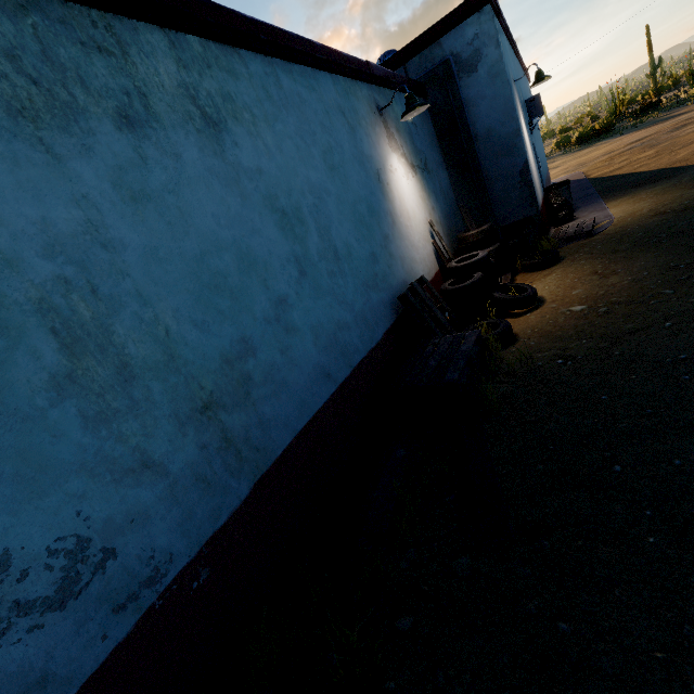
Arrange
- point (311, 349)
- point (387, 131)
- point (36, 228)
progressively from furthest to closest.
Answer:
point (387, 131)
point (311, 349)
point (36, 228)

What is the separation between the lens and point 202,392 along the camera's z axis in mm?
2309

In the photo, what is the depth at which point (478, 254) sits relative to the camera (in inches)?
234

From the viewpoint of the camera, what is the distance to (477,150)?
7.61 m

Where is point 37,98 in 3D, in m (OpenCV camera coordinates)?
(-1.65, -1.33, 1.85)

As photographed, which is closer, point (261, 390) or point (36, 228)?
point (36, 228)

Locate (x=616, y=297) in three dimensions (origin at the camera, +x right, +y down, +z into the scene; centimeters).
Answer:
(353, -65, 455)

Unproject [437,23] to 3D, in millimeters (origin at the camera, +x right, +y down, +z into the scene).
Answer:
(1813, -6482, 6949)

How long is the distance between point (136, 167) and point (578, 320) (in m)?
4.88

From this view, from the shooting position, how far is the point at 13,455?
1543mm

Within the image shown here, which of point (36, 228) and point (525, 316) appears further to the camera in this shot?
point (525, 316)

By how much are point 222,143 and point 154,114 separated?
544mm

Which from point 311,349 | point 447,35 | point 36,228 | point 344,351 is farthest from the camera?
point 447,35

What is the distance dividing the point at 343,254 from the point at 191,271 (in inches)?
77.1

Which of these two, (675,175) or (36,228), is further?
(675,175)

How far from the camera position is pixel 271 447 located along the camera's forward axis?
2.69 m

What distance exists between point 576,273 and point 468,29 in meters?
5.36

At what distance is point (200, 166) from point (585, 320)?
4569mm

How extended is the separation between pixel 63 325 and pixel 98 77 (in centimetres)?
158

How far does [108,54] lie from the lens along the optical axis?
2.20 meters

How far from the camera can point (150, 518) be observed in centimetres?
193

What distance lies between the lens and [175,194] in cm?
240

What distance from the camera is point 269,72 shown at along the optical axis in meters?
3.46
